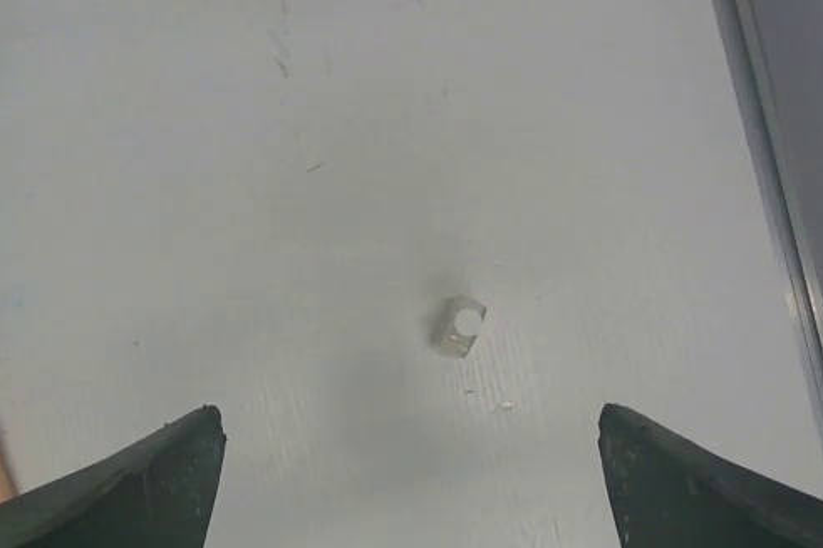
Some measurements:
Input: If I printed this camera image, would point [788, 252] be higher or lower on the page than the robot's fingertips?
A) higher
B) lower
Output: A
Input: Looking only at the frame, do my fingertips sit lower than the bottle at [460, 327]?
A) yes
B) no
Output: A
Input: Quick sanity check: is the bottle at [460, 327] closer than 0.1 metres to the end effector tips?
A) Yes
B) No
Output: B
